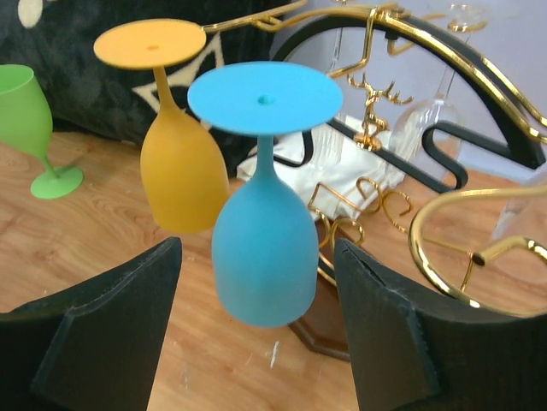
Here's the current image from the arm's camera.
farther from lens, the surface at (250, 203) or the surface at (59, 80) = surface at (59, 80)
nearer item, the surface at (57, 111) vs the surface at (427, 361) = surface at (427, 361)
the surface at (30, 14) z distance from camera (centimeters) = 42.8
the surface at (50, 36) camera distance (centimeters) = 42.6
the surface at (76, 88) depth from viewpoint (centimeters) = 44.8
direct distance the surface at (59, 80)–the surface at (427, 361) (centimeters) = 53.9
